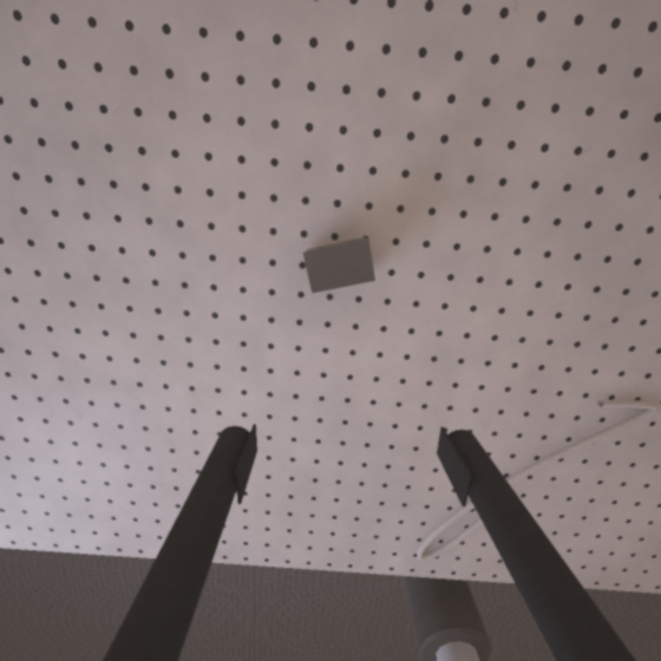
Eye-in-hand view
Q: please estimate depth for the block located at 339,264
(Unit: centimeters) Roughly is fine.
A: Approximately 21 cm.
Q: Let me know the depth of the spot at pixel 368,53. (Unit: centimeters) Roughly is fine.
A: Somewhere near 21 cm.
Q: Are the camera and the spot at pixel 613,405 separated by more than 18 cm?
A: yep
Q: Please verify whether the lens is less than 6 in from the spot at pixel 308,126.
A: nope
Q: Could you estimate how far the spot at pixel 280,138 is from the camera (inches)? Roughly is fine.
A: It's about 9 in away.
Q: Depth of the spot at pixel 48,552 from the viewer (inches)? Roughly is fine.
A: That's 59 in.
